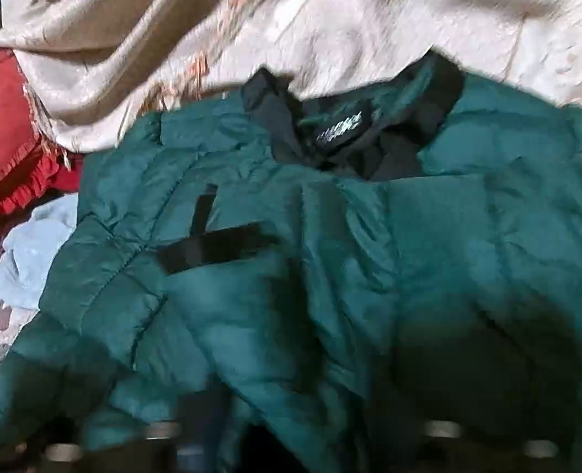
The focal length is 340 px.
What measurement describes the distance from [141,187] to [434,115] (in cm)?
21.7

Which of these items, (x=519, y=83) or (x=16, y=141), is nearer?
(x=519, y=83)

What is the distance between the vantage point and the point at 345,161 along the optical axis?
0.731 feet

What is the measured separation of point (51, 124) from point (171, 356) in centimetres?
43.7

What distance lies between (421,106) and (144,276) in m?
0.21

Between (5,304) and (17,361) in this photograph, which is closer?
(17,361)

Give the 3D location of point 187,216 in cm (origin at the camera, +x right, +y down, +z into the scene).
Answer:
(-6.4, -1.4, 20.6)

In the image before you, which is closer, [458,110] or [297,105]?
[458,110]

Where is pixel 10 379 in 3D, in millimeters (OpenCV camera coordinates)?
(-192, 88, 156)

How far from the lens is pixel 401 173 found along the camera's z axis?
0.659 ft

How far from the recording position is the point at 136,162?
0.26m

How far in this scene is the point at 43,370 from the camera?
164 millimetres

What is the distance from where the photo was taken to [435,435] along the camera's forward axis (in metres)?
0.07

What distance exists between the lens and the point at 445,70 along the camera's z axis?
206 millimetres

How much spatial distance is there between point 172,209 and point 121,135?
0.21 m

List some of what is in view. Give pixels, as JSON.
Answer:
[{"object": "jacket", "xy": [402, 274]}]

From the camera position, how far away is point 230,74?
0.28 metres

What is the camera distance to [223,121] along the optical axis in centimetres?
26.4
